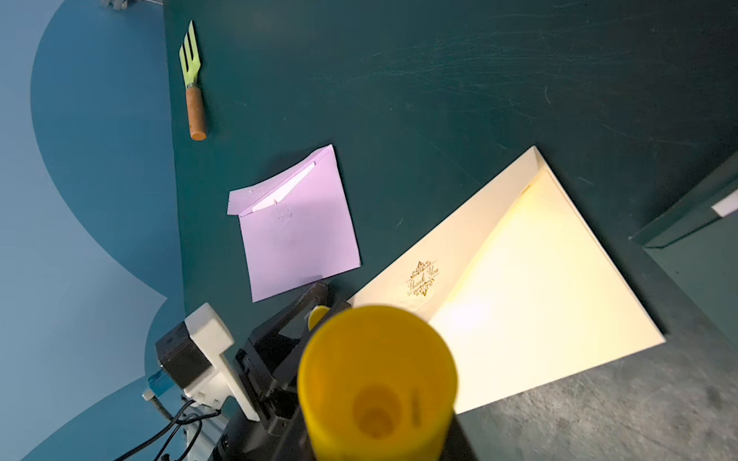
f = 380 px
Question: What's the distance between the cream envelope at column 525, row 286 and the surface at column 248, row 25? [metres]
Answer: 0.422 meters

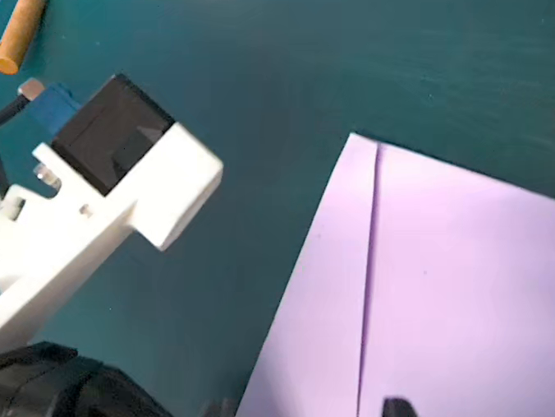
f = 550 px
Question: What's the distance between the surface at column 488, row 324 and the surface at column 270, row 192? [metres]
Answer: 0.106 meters

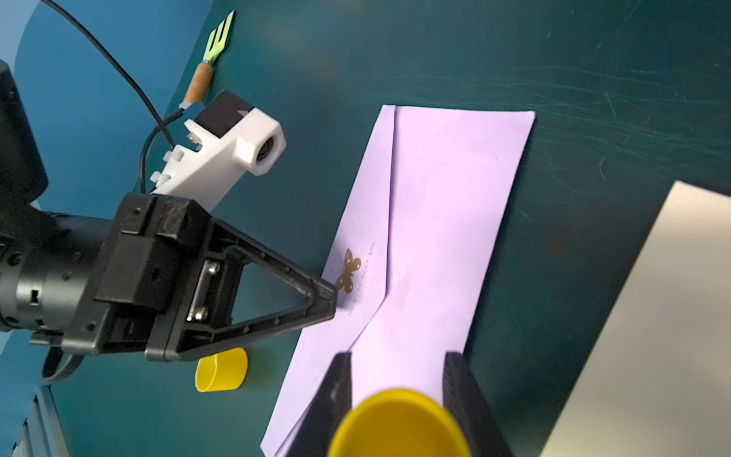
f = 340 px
Question: What's the distance between the butterfly at column 349, row 270 and the surface at column 580, row 356? [metres]
Answer: 0.134 meters

